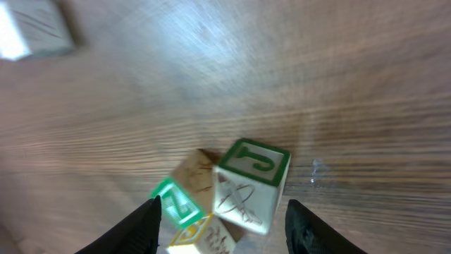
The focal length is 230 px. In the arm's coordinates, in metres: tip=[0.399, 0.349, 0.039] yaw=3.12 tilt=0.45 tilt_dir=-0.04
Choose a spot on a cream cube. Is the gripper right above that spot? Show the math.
Cream cube: pixel (251, 169)
Where the gripper would land: (236, 190)
Gap right in the image ≈ 0.004 m
Gap up in the image ≈ 0.008 m
Image right, in the arm's axes = (cos(yaw), sin(yaw)) = (cos(3.12), sin(3.12)) = (-1.000, 0.022)
Image up, in the arm's axes = (-sin(yaw), cos(yaw)) = (-0.022, -1.000)
Move = gap right * image right + gap up * image up = 0.004 * (-1.000, 0.022) + 0.008 * (-0.022, -1.000) = (-0.004, -0.008) m
New position = tip + move = (0.399, 0.349) + (-0.004, -0.008) = (0.395, 0.341) m
Distance to move = sqrt((-0.004)^2 + (-0.008)^2) = 0.009 m
Lined up (within 0.02 m)? 0.009 < 0.02, so yes
